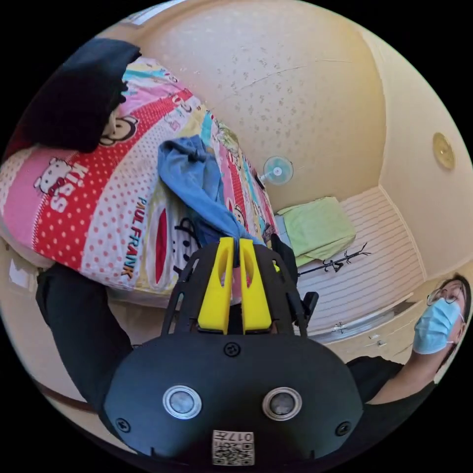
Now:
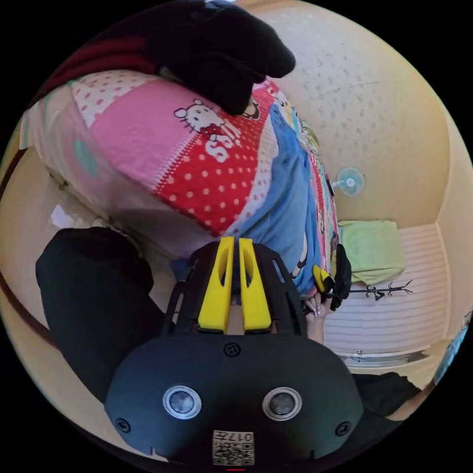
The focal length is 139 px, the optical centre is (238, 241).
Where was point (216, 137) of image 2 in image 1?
[58, 190]
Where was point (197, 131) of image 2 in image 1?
[46, 193]
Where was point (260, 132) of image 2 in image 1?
[124, 154]
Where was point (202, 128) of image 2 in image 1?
[50, 188]
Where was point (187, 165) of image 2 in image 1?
[42, 225]
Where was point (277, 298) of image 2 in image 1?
on the gripper
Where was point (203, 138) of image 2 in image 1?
[49, 197]
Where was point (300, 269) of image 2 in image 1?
hidden
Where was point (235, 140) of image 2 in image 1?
[77, 182]
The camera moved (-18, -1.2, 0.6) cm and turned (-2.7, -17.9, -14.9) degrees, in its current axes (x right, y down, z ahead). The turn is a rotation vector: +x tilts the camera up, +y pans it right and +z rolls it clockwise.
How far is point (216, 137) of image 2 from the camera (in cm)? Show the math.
Match in image 1: (58, 190)
Lens distortion: too large to triangulate
Estimated depth ≈ 15.2 cm
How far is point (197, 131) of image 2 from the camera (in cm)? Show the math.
Match in image 1: (46, 193)
Lens distortion: too large to triangulate
Estimated depth ≈ 13.5 cm
